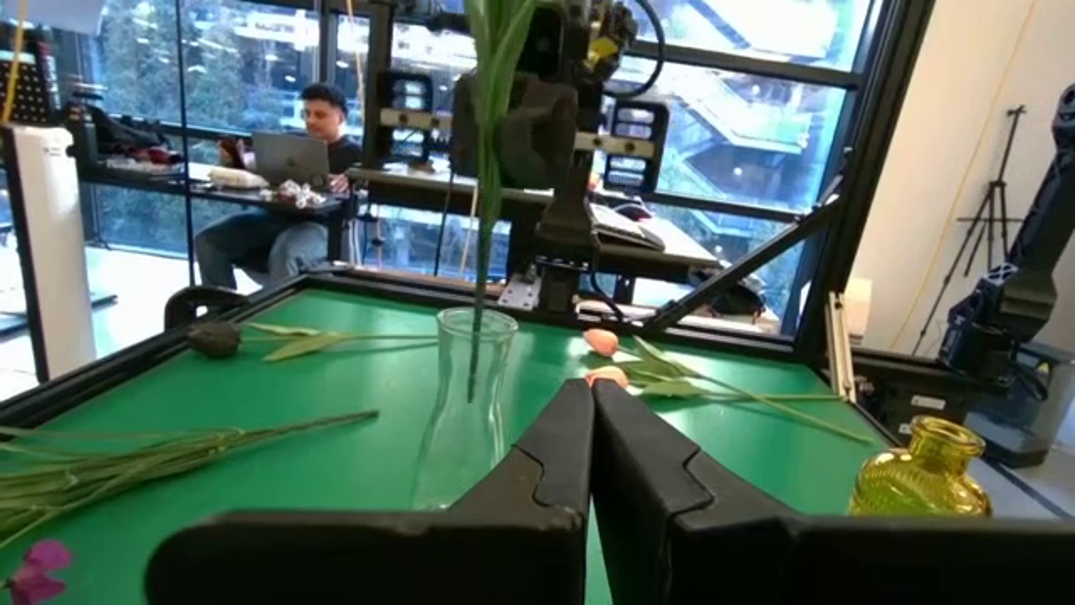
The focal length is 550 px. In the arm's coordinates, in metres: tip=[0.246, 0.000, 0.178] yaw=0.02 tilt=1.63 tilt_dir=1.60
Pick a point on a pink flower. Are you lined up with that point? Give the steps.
Pink flower: at (36, 580)
Going straight down, the gripper lands: below the picture
Gap right in the picture ≈ -0.231 m
Gap up in the picture ≈ 0.113 m
Picture right, in the arm's axes = (cos(yaw), sin(yaw)) = (cos(0.02), sin(0.02)) = (1.000, 0.020)
Picture up, in the arm's axes = (-sin(yaw), cos(yaw)) = (-0.020, 1.000)
Move = gap right × picture right + gap up × picture up = -0.231 × (1.000, 0.020) + 0.113 × (-0.020, 1.000) = (-0.233, 0.108) m
Target = tip + move = (0.246, 0.000) + (-0.233, 0.108) = (0.013, 0.108) m
Length of the move = √((-0.233)² + 0.108²) = 0.257 m
Lined up (within 0.02 m)? 0.257 ≥ 0.02, so no
